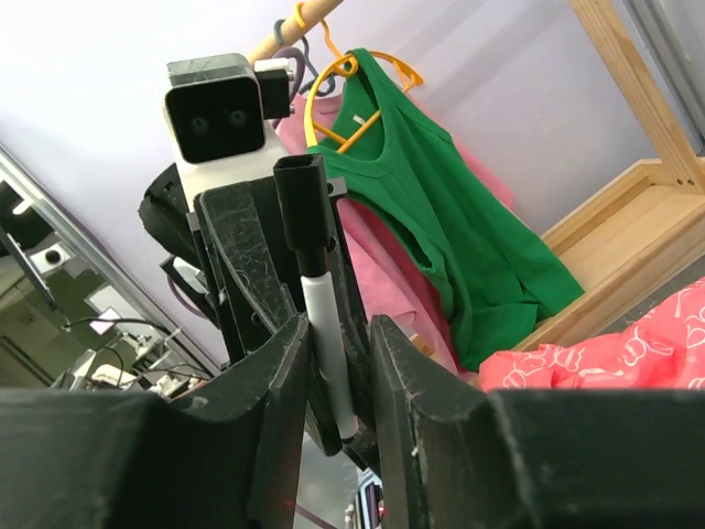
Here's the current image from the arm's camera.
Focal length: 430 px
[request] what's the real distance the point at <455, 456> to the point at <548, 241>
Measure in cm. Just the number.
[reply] 80.3
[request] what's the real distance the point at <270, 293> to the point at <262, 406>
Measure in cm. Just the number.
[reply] 10.2
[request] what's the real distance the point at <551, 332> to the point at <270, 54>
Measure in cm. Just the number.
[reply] 51.9
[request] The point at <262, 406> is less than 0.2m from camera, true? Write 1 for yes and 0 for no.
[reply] 1
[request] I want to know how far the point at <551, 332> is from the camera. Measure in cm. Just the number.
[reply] 56.7
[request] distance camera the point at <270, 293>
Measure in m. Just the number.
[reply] 0.172
